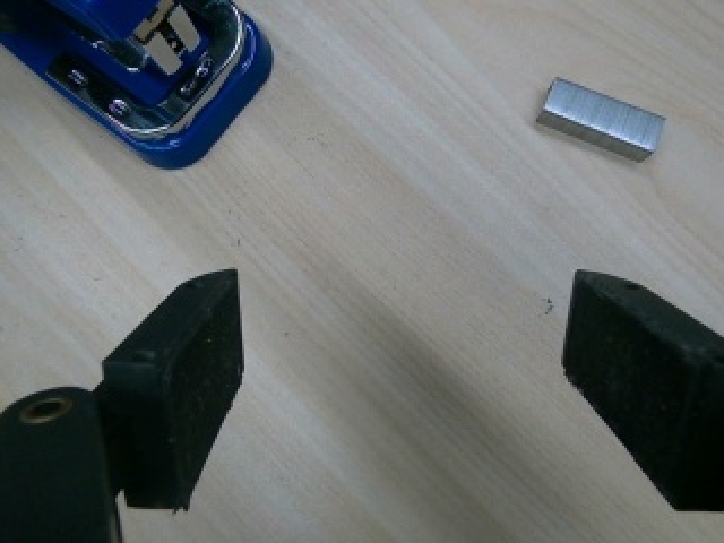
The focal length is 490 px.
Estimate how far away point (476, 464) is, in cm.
14.2
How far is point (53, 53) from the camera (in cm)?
15.2
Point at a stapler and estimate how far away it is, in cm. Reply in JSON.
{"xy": [159, 62], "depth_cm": 13.8}
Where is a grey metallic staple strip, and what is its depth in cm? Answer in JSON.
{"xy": [582, 114], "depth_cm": 15.1}
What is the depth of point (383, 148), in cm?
15.9
